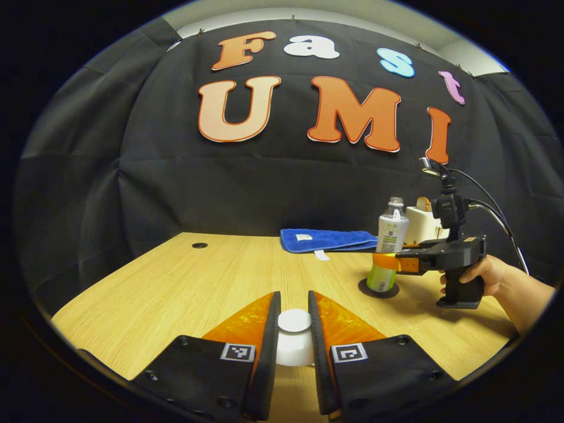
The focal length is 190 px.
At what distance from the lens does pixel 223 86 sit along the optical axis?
0.831 feet

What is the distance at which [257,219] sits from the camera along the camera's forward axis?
344mm

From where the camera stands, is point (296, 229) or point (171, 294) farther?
point (296, 229)

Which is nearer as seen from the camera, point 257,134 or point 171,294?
point 171,294

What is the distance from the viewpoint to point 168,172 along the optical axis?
0.30 meters

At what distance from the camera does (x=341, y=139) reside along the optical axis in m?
0.29

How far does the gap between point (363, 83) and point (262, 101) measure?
0.656ft

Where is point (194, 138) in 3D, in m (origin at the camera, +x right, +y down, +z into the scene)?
(-0.157, -0.146, 0.284)

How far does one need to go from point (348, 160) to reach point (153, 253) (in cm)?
36.9

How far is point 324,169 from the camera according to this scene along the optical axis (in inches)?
12.40

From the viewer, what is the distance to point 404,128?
0.28m

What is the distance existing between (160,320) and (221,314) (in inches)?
2.27

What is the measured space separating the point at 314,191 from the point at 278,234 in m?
0.12

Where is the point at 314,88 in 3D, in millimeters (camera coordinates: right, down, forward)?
(53, -250, 263)

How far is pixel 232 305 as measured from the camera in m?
0.15

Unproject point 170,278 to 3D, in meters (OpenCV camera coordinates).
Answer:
(-0.130, 0.087, 0.177)

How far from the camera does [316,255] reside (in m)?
0.28

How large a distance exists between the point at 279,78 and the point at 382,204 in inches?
13.15

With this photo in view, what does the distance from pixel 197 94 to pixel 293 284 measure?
38.2cm

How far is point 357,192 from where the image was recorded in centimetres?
32.7
